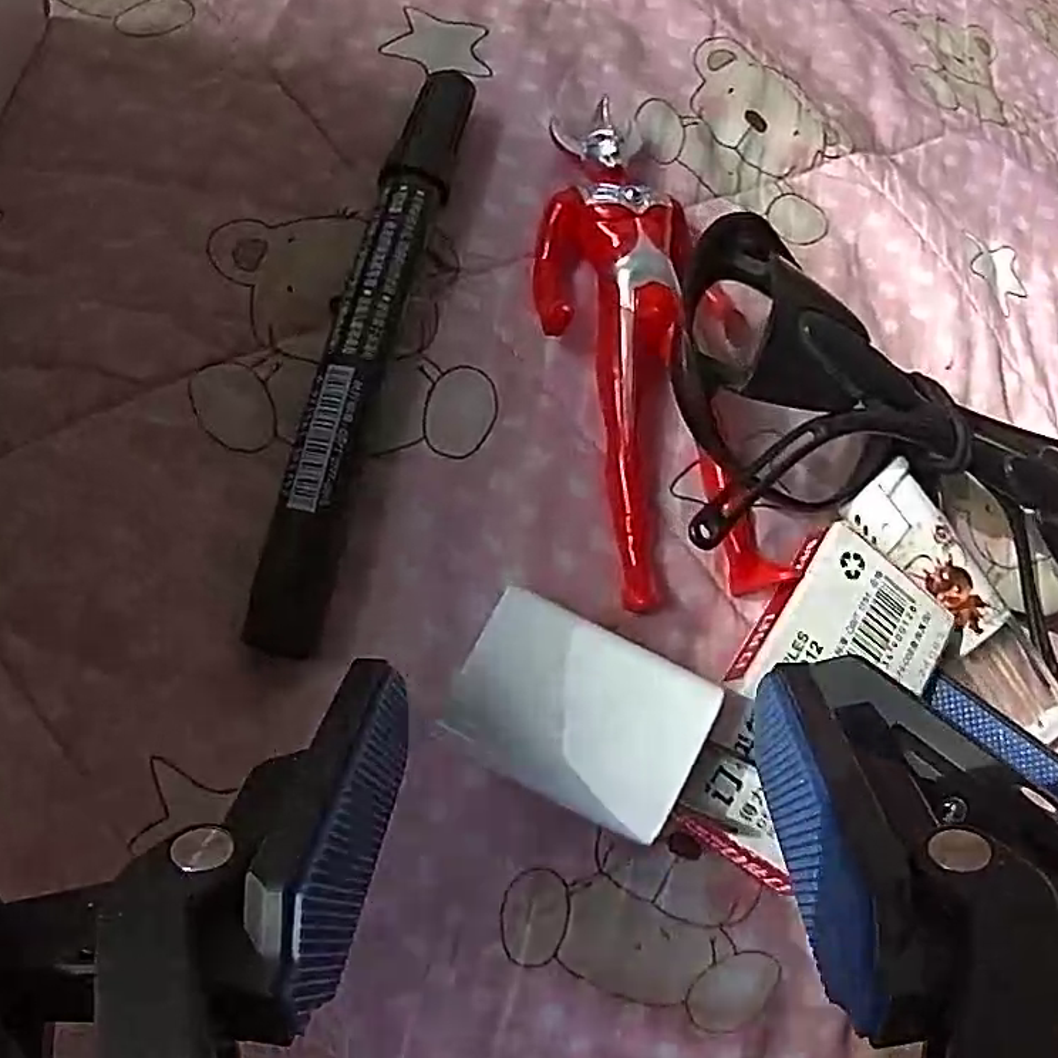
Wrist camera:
### Toward the black marker near (367, 374): must the white block near (580, 737) shift left or right in the frame?
left

### Is the white block near (580, 737) too wide to fit between gripper fingers opened all the way to 0.05 metres? (Y/N)
N

### On the screen, to get to the black marker near (367, 374), which vertical direction does the white block near (580, 737) need to take?
up

